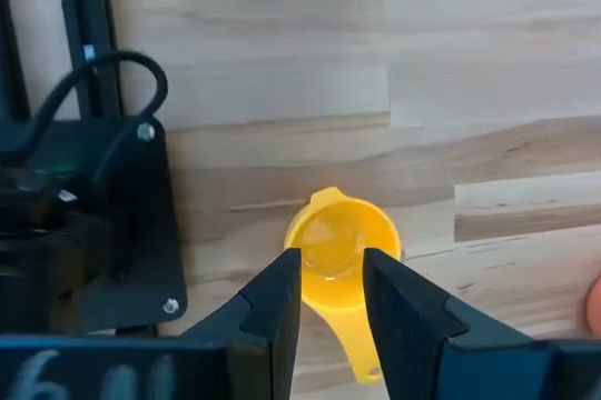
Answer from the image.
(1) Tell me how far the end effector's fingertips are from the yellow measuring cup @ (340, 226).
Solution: 12.9 centimeters
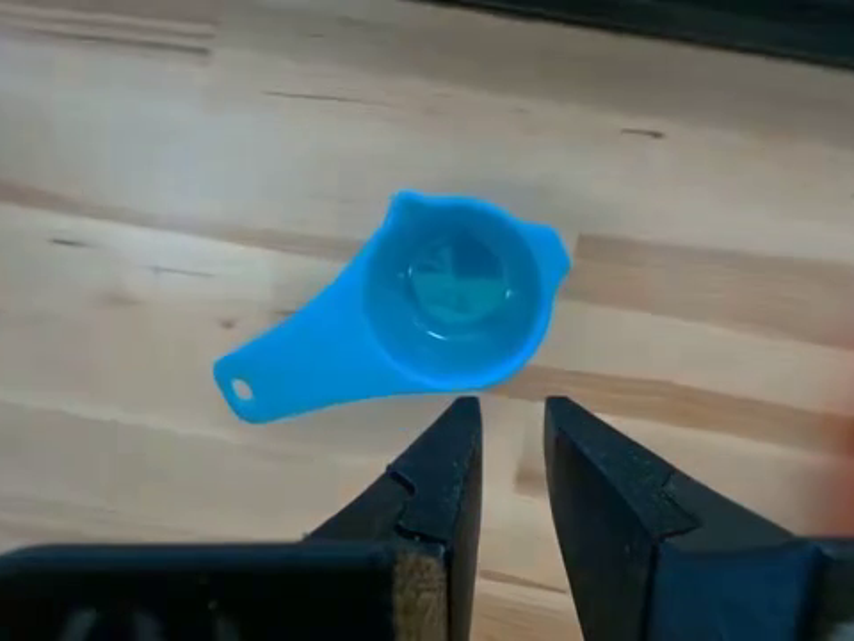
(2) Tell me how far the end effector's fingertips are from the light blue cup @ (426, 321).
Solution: 10.6 centimeters
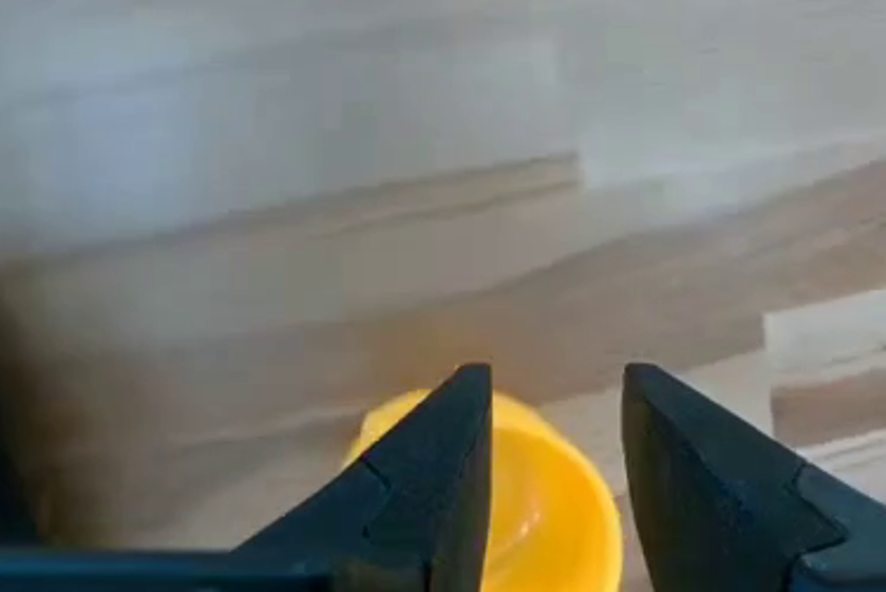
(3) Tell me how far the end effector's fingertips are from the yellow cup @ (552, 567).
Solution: 10.0 centimeters
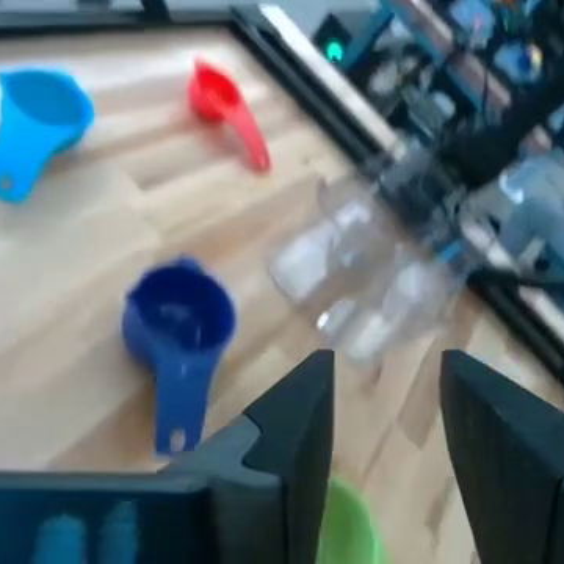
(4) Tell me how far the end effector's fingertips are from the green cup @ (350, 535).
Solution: 27.6 centimeters
